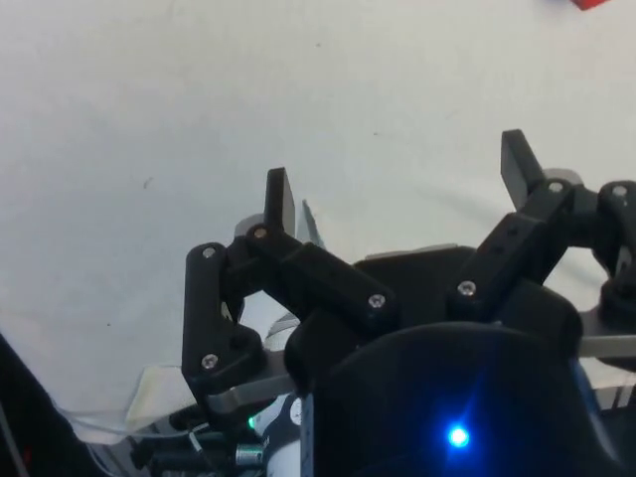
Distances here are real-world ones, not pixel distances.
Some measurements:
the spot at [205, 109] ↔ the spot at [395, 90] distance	17.2 cm
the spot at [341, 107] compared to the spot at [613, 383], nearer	the spot at [341, 107]
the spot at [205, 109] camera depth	54.4 cm
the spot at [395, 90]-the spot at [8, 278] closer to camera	the spot at [395, 90]
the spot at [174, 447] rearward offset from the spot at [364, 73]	34.0 cm
